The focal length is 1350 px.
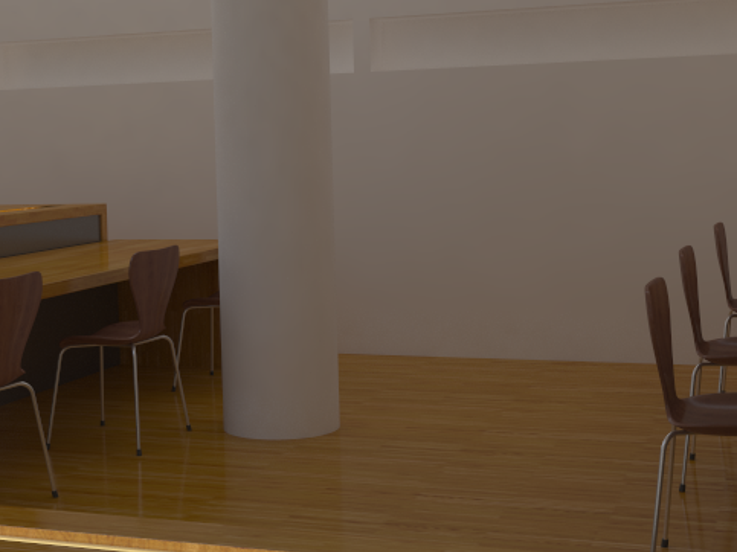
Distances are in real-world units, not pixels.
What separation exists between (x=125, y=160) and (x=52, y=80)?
75 centimetres

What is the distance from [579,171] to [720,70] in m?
0.76

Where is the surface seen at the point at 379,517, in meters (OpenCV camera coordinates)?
(0.03, 0.67, 3.83)

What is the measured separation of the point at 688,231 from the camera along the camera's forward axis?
6.20 metres

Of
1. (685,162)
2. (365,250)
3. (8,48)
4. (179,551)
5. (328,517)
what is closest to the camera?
(179,551)

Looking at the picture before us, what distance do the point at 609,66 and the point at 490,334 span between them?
1.37m

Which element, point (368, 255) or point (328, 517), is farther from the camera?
point (368, 255)

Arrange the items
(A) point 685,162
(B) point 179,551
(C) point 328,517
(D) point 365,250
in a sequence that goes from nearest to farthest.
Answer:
(B) point 179,551
(C) point 328,517
(A) point 685,162
(D) point 365,250

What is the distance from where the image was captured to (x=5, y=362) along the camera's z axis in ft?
12.6

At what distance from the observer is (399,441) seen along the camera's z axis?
15.7ft

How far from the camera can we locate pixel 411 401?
5.49 m

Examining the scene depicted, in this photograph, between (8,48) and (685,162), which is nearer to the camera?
(685,162)

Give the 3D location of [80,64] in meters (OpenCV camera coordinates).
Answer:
(-1.57, -1.15, 7.25)

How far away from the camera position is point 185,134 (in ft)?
22.5

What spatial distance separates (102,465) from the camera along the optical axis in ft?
14.6

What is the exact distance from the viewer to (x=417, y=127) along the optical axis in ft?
21.4

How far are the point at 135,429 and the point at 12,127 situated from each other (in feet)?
9.00

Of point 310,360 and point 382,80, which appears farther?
point 382,80

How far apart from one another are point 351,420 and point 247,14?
5.15 ft

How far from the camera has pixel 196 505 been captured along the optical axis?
13.0 feet

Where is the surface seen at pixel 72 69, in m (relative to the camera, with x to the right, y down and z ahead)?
(-1.62, -1.13, 7.26)

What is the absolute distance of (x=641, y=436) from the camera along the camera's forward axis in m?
4.81

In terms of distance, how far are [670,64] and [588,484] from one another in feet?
8.56
